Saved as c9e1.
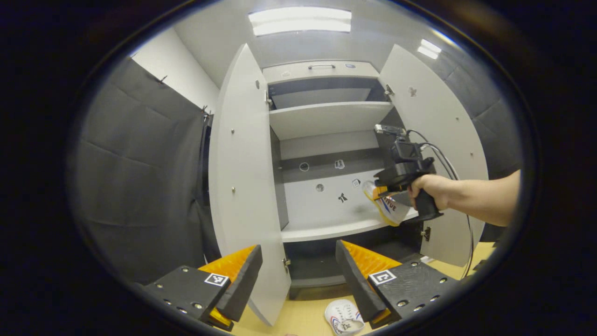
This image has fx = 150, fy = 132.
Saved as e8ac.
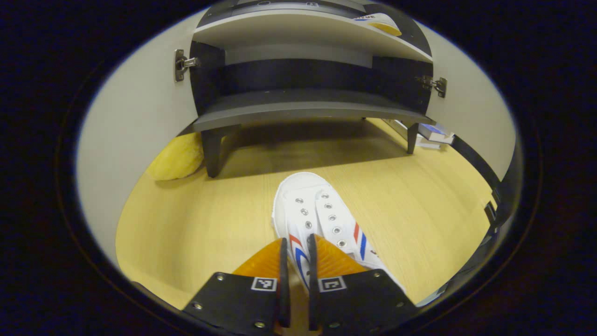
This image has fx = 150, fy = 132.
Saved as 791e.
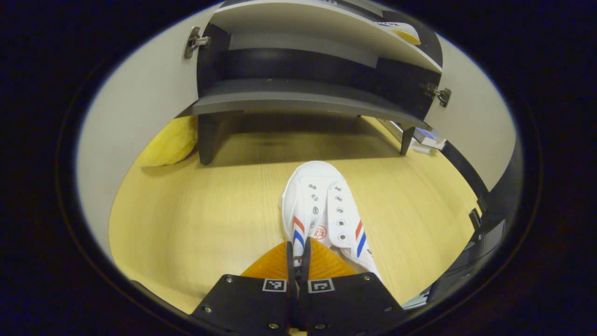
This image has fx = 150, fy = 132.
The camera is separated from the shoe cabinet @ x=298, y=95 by 0.16 m.
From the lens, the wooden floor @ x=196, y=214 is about 0.15 m away.
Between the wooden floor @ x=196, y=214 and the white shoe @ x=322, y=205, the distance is 0.15 m.
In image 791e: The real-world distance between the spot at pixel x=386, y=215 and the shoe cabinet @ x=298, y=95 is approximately 0.21 m.
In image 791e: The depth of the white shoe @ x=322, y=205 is 0.15 m.
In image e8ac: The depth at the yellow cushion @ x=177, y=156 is 0.19 m.
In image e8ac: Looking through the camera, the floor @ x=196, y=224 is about 0.16 m away.
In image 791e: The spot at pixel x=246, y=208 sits 0.17 m from the camera.
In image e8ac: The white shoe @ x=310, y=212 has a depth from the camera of 0.16 m.
